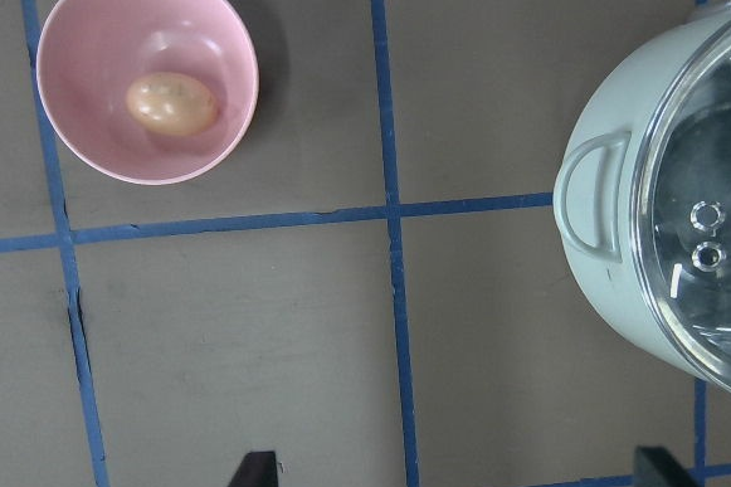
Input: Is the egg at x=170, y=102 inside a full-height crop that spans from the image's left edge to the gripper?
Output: yes
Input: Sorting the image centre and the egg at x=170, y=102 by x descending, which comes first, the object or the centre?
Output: the centre
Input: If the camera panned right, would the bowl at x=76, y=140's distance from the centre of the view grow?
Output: yes
